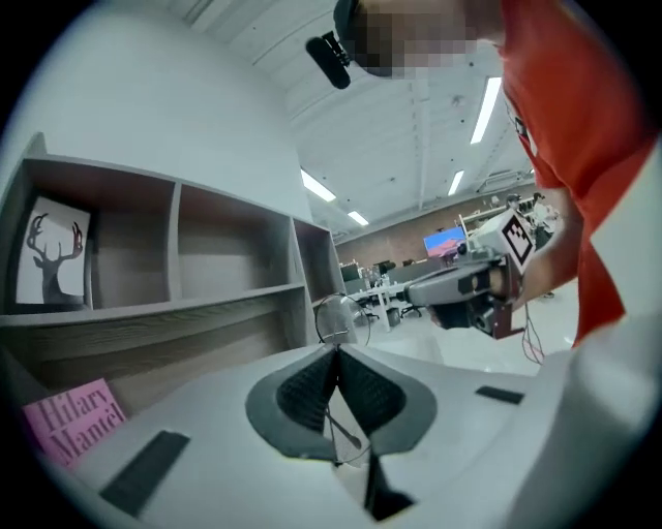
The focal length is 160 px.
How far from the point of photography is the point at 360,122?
1537mm

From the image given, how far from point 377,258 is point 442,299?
14.144ft

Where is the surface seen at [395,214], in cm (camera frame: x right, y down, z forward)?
(183.3, -153.0, 428.3)

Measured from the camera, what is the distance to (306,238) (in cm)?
64.3

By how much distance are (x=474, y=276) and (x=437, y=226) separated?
4.701 meters

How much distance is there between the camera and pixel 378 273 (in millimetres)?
2560

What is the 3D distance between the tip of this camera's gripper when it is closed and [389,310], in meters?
2.606

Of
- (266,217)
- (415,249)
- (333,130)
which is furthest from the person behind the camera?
(415,249)

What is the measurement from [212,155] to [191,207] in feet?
1.183

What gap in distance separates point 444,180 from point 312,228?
4136 millimetres

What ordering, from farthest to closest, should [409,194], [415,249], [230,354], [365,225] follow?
1. [365,225]
2. [415,249]
3. [409,194]
4. [230,354]

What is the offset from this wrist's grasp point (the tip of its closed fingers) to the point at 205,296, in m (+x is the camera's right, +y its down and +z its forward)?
(-0.308, 0.016, 0.194)

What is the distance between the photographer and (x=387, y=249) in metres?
4.245

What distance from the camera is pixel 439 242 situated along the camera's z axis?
3412 millimetres

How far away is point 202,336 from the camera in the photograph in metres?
0.262

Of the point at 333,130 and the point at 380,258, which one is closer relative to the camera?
the point at 333,130

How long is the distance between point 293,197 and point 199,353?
0.800 metres

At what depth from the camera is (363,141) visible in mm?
1840

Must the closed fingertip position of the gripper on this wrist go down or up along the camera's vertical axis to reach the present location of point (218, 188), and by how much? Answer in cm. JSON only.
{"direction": "up", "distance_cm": 31.1}

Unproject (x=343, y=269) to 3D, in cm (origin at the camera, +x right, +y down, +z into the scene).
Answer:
(18.4, 4.8, 264.8)

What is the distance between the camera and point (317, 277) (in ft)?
2.269

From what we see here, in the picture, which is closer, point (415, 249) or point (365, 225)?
point (415, 249)

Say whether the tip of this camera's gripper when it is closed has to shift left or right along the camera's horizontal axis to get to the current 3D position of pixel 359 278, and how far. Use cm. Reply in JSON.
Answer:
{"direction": "right", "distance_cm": 41.9}

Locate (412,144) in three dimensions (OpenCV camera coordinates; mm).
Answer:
(1262, -1960, 1963)

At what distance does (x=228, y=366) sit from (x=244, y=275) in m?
0.246

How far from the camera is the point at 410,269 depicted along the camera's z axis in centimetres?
209.8

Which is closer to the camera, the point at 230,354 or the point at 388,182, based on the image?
the point at 230,354
